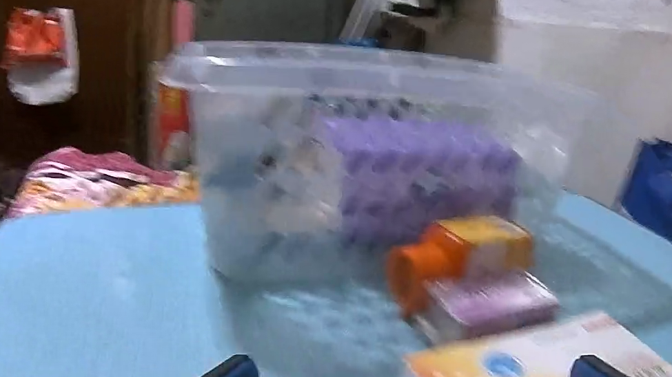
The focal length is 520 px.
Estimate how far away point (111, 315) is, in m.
0.25
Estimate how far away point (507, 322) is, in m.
0.25
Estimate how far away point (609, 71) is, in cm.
101.8
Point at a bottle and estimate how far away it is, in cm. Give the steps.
Location: (482, 244)
Edges: (388, 282), (523, 229)
Span in pixels = √((523 - 388)² + (282 - 229)²) = 145 px
Actual span ≈ 8.3 cm
Distance = focal length × actual span / span in pixels = 520 × 8.3 / 145 = 29.8 cm
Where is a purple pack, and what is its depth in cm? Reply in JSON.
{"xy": [406, 173], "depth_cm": 29.6}
